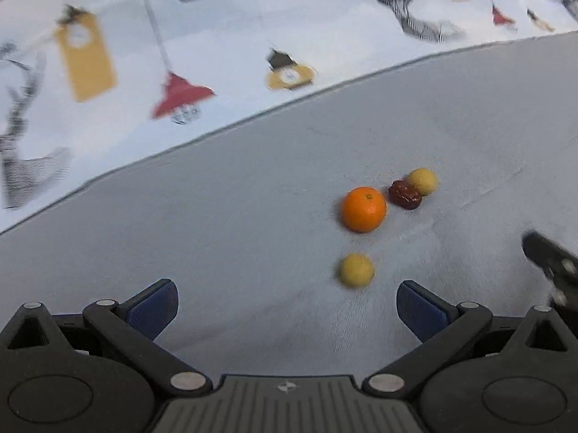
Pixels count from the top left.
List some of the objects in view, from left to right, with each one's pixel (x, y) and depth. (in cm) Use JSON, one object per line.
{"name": "round yellow fruit", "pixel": [356, 270], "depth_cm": 24.4}
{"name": "dark red date", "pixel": [402, 193], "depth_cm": 28.5}
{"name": "round yellow fruit", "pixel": [424, 180], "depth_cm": 28.8}

